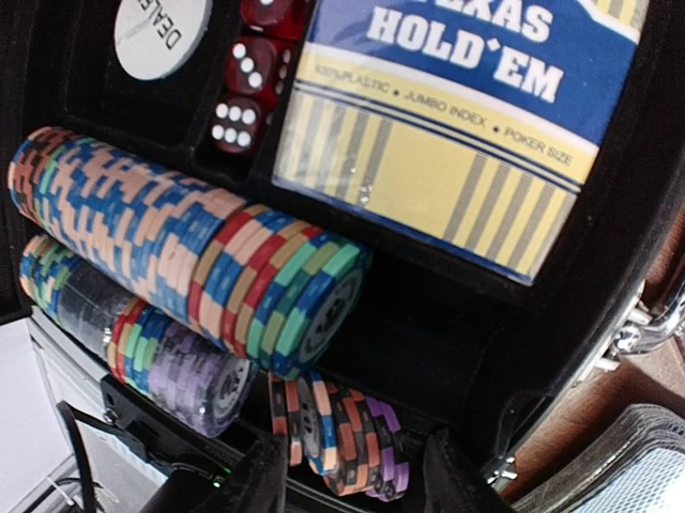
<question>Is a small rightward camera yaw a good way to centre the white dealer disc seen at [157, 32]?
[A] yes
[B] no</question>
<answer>[B] no</answer>
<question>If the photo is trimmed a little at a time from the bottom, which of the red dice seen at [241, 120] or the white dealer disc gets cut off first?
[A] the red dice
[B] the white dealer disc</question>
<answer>[A] the red dice</answer>
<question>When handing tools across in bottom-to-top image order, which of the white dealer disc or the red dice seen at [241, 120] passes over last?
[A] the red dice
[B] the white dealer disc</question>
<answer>[B] the white dealer disc</answer>
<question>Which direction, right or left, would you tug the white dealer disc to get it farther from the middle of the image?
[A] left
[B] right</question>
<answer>[A] left</answer>
